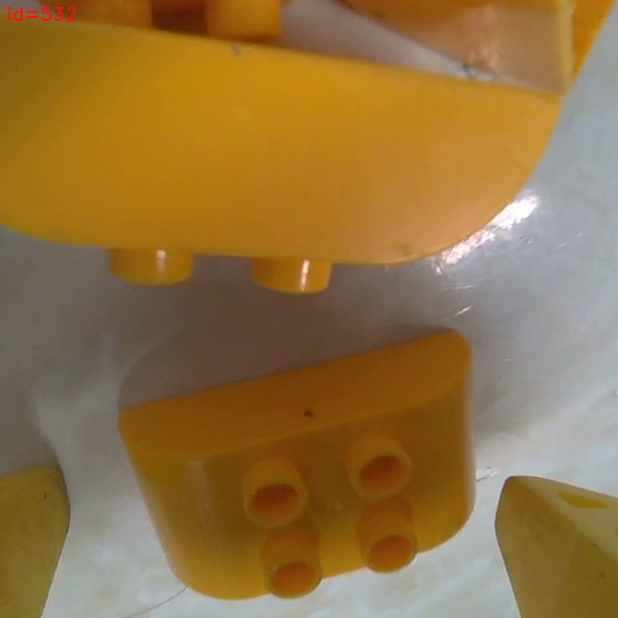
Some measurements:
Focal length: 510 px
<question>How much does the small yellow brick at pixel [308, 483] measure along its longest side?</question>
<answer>0.056 metres</answer>
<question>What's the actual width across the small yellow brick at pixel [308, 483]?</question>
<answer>0.035 metres</answer>
